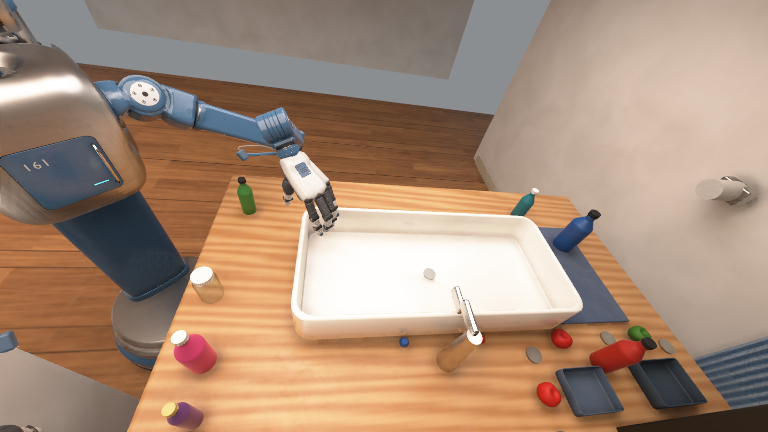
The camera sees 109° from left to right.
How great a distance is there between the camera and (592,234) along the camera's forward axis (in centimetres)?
149.0

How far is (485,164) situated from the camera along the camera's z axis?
10.692 feet

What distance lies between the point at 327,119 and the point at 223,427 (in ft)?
11.095

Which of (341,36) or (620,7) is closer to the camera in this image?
(620,7)

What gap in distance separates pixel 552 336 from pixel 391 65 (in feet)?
16.828

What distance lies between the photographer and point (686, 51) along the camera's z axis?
1433 mm

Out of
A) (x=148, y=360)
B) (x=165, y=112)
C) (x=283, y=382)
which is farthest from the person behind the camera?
(x=148, y=360)

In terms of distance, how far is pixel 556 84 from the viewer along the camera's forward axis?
2264 millimetres

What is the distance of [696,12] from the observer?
4.592 ft

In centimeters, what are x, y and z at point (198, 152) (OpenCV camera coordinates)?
(-183.1, -62.7, 272.7)

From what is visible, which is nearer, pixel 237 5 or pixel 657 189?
pixel 657 189

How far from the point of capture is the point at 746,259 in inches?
47.16

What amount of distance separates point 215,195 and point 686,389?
3010 millimetres

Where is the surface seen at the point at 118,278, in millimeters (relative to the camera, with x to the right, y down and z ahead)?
(-1240, 292, 1290)

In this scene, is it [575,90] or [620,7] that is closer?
[620,7]

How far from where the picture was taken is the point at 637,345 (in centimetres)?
86.9

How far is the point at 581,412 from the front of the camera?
845 mm

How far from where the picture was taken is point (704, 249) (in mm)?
1333

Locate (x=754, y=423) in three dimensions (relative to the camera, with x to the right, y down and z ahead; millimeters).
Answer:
(793, 444, 592)

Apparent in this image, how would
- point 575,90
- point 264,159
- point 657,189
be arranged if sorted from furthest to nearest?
1. point 264,159
2. point 575,90
3. point 657,189

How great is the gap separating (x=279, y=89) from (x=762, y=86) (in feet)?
14.048

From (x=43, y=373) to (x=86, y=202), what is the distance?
1.738 ft

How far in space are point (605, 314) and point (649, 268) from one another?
0.729 m
